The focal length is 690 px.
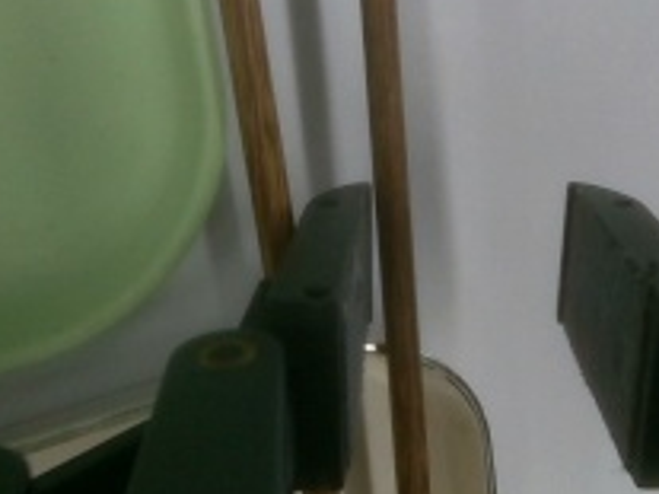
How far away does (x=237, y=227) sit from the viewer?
11.4 cm

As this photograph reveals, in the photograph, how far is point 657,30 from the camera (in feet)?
0.417

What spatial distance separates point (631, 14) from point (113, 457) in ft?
0.379

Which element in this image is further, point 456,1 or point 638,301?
point 456,1

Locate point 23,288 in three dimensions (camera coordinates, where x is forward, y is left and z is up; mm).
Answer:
(104, 43, -6)

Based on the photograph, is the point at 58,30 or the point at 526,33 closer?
the point at 58,30

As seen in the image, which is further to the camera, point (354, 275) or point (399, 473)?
point (399, 473)

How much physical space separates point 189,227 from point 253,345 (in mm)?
36

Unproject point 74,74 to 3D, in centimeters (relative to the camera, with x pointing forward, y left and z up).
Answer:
(9.7, 3.4, 2.4)

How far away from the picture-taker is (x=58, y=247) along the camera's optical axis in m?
0.103

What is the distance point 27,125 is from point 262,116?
1.23 inches

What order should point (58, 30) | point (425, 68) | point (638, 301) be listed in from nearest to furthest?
point (638, 301) < point (58, 30) < point (425, 68)

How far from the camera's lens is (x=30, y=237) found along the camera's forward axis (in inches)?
4.01

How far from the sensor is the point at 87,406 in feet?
0.378

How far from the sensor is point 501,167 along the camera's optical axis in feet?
0.421

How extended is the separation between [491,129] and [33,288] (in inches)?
3.13

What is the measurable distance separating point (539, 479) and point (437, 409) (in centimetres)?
4.7

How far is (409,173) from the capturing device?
12.3 centimetres

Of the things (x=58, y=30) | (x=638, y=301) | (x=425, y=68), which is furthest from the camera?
(x=425, y=68)

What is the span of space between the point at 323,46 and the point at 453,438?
7.7cm

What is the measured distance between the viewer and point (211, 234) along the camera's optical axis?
11.3 cm

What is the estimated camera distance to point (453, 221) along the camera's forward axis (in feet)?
0.424

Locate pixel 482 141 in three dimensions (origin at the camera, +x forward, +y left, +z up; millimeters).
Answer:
(125, -28, 19)
